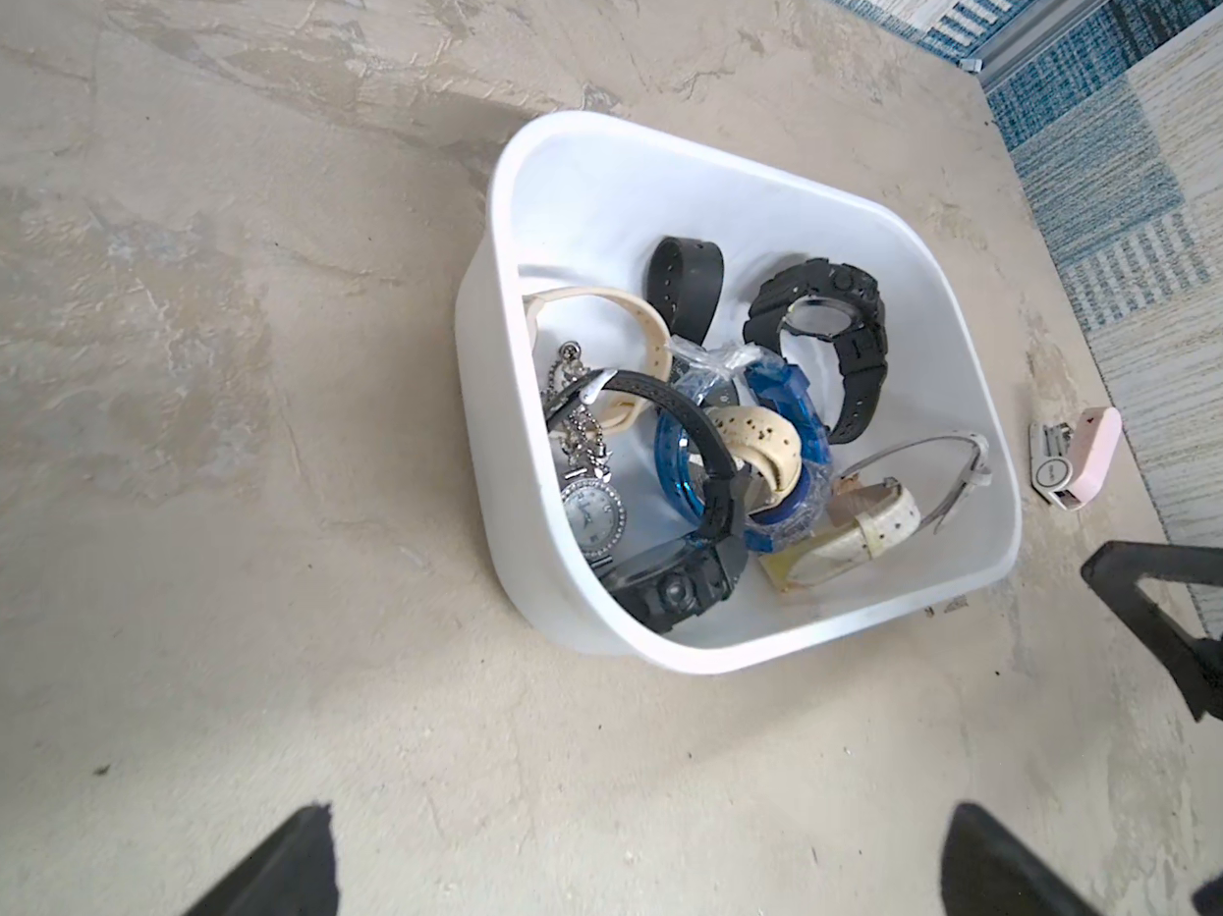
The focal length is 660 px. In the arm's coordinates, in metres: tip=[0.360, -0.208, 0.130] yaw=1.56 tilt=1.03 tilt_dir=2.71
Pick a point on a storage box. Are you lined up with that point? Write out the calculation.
Storage box: pixel (505, 194)
Where the gripper would land if it went straight down: (411, 811)
Error right in the picture ≈ -0.016 m (as if seen from straight overhead; perspective puts the point's pixel right of the landing spot)
Error up in the picture ≈ 0.140 m
Picture right, in the arm's axes = (cos(yaw), sin(yaw)) = (cos(1.56), sin(1.56)) = (0.011, 1.000)
Picture up, in the arm's axes = (-sin(yaw), cos(yaw)) = (-1.000, 0.011)
Move = error right × picture right + error up × picture up = -0.016 × (0.011, 1.000) + 0.140 × (-1.000, 0.011) = (-0.140, -0.014) m
Target = tip + move = (0.360, -0.208) + (-0.140, -0.014) = (0.220, -0.222) m
Length of the move = √((-0.140)² + (-0.014)²) = 0.141 m
Lined up (within 0.02 m)? 0.141 ≥ 0.02, so no
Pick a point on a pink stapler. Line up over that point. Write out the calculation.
Pink stapler: pixel (1072, 457)
Where the gripper would land if it went straight down: (411, 811)
Error right in the picture ≈ 0.399 m
Error up in the picture ≈ 0.189 m
Picture right, in the arm's axes = (cos(yaw), sin(yaw)) = (cos(1.56), sin(1.56)) = (0.011, 1.000)
Picture up, in the arm's axes = (-sin(yaw), cos(yaw)) = (-1.000, 0.011)
Move = error right × picture right + error up × picture up = 0.399 × (0.011, 1.000) + 0.189 × (-1.000, 0.011) = (-0.185, 0.401) m
Target = tip + move = (0.360, -0.208) + (-0.185, 0.401) = (0.175, 0.193) m
Length of the move = √((-0.185)² + 0.401²) = 0.442 m
Lined up before moving (within 0.02 m)? 0.442 ≥ 0.02, so no
